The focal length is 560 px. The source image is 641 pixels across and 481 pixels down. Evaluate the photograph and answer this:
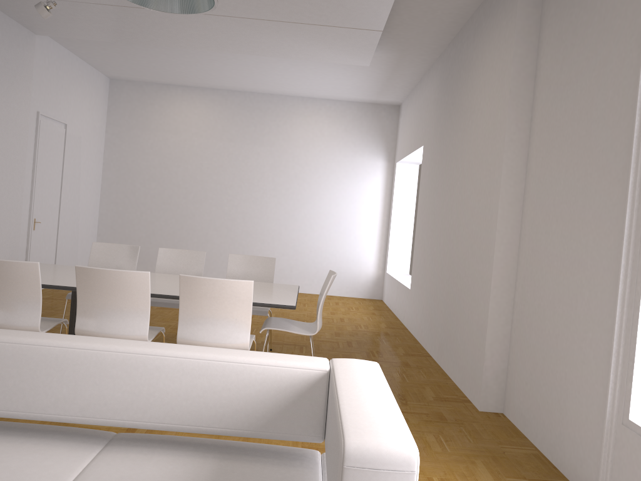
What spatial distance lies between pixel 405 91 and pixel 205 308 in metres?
6.31

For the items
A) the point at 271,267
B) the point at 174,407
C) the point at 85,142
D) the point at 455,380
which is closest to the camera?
the point at 174,407

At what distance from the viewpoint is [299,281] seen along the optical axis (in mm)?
9979

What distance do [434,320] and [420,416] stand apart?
2.01 metres

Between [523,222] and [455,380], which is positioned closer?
[523,222]

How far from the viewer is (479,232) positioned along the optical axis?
4629mm

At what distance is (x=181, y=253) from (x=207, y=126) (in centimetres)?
483

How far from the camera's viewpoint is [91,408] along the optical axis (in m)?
1.86

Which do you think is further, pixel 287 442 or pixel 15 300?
pixel 15 300

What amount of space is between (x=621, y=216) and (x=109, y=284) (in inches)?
118

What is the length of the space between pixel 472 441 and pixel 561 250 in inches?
53.7

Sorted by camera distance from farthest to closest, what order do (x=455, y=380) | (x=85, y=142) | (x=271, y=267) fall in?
(x=85, y=142) → (x=271, y=267) → (x=455, y=380)

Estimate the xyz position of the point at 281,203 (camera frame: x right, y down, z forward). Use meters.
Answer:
(-0.70, -0.46, 9.94)

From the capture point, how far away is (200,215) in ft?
32.6

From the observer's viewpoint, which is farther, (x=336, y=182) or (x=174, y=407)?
(x=336, y=182)

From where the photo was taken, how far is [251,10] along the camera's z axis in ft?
17.8

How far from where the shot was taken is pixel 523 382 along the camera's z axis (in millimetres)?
3908

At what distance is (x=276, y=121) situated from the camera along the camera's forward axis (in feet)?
32.5

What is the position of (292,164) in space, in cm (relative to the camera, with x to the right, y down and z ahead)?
(-51, -115, 994)

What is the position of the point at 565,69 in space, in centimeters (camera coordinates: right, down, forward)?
(162, -105, 368)

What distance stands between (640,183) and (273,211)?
7617 mm

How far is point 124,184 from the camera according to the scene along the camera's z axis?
989 cm

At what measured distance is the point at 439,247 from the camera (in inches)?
237
